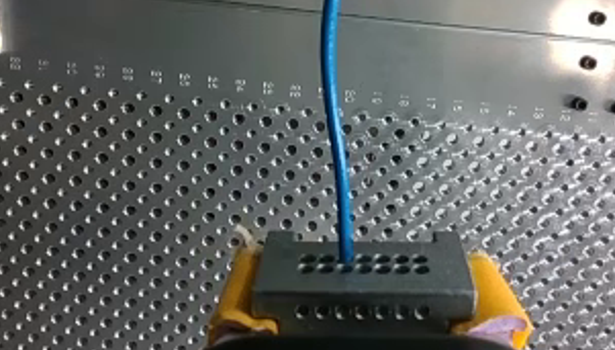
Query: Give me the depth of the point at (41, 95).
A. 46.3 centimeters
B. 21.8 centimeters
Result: A
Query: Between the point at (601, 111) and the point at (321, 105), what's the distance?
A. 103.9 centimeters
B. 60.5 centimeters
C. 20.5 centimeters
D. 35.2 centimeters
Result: C
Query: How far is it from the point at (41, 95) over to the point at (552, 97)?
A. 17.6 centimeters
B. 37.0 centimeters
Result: B
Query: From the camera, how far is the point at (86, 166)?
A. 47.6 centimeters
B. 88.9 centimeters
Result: A
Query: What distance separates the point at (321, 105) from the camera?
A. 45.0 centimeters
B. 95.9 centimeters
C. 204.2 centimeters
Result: A
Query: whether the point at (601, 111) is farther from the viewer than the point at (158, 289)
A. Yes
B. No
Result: B
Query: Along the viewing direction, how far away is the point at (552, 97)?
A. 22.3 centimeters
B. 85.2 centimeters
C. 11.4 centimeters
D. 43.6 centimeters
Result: D
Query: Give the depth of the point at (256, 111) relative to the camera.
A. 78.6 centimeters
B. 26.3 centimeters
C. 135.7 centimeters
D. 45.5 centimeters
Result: D
